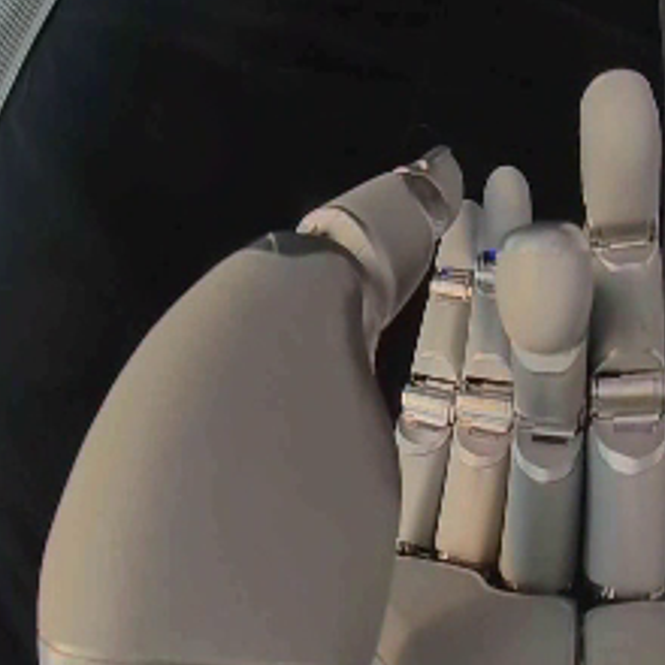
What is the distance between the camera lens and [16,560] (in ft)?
2.331

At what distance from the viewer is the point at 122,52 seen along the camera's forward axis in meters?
0.864

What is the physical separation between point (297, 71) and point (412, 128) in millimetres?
246

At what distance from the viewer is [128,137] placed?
31.51 inches

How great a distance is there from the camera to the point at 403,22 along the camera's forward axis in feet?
2.223

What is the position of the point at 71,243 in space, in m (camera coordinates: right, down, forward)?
(-0.571, -0.151, 0.796)

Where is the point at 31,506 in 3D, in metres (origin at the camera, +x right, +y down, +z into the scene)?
(-0.637, 0.295, 0.720)

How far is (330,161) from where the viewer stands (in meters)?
0.663

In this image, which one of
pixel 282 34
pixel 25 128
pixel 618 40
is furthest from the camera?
pixel 25 128

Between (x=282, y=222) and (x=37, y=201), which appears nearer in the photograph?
(x=282, y=222)

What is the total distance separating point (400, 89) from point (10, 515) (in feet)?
3.487

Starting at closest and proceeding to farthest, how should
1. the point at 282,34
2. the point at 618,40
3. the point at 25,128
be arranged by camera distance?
the point at 618,40 → the point at 282,34 → the point at 25,128

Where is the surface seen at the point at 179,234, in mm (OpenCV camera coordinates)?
(-278, -141, 719)

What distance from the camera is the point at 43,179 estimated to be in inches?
33.88

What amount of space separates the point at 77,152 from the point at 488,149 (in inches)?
35.07

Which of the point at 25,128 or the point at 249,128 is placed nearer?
the point at 249,128

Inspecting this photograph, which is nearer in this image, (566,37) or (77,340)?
(566,37)

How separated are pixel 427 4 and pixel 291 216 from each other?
42.0cm

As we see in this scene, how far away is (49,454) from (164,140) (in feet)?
1.847

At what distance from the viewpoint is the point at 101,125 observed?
83.3cm

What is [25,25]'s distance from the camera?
973 mm

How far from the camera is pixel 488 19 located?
0.637m

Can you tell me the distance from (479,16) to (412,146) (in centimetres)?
26.3
